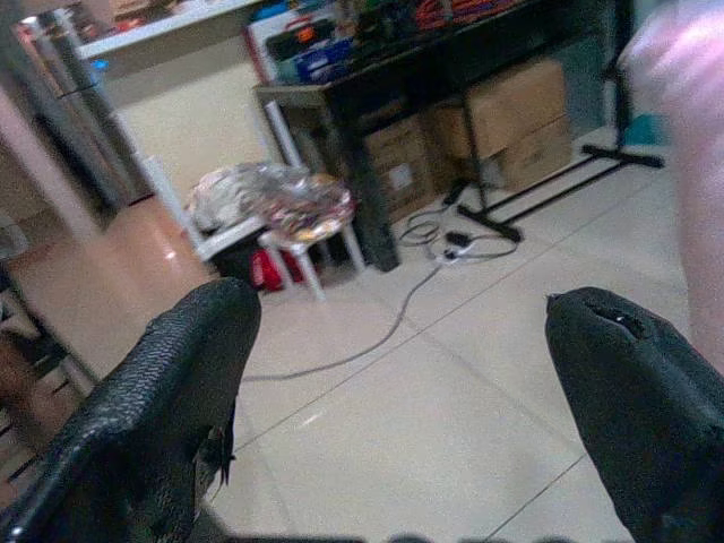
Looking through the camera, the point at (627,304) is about 9 centimeters away.
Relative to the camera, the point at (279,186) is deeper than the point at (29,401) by 39 centimeters.
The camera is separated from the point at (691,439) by 6 centimeters.
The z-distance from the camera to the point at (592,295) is 9 centimeters.
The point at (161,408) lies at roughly 6 centimeters from the camera.
